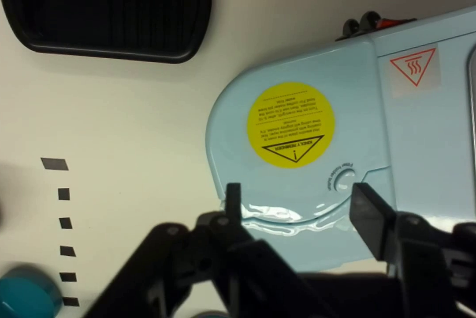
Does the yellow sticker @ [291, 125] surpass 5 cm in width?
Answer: yes
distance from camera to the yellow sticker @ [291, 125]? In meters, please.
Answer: The distance between the lens and the yellow sticker @ [291, 125] is 0.239 m.
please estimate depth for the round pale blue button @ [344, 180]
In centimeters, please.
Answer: The camera sees the round pale blue button @ [344, 180] at a depth of 24.9 cm.
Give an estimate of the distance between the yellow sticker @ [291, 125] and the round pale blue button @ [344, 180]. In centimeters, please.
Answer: The distance of the yellow sticker @ [291, 125] from the round pale blue button @ [344, 180] is about 6.0 cm.
